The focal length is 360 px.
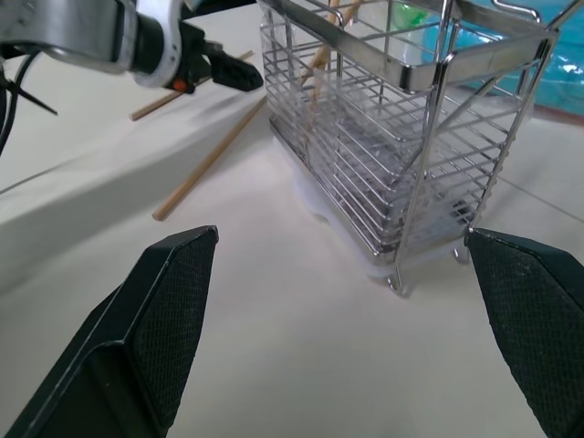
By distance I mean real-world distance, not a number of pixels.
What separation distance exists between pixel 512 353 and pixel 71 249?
0.302 metres

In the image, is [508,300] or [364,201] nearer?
[508,300]

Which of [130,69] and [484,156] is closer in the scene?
[484,156]

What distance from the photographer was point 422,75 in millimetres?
142

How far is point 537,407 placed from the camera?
7.1 centimetres

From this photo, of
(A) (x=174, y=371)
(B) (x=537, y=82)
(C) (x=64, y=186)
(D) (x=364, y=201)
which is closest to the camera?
(A) (x=174, y=371)

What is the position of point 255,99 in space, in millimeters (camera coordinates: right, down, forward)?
(-41, -151, 456)

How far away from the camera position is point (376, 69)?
154 millimetres

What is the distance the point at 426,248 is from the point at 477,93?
0.103m

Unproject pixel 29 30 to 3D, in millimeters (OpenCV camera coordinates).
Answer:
(-174, -127, 239)

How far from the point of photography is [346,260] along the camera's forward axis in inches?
10.24

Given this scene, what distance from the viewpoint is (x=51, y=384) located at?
5.2cm

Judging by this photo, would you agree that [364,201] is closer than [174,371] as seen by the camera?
No

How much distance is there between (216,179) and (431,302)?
0.213 metres

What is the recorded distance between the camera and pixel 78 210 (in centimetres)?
31.7

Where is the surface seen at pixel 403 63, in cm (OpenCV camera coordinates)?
(4.5, -6.1, 14.0)

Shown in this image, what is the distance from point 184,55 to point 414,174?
246 millimetres

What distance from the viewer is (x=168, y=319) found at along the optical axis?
6.8cm

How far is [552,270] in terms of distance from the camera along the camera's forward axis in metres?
0.068

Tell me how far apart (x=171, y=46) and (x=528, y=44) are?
0.263 m

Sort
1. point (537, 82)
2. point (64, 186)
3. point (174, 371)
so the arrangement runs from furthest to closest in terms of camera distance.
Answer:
point (64, 186) → point (537, 82) → point (174, 371)

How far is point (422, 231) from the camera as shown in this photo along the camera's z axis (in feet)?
0.735

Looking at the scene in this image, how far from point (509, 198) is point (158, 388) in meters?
0.316
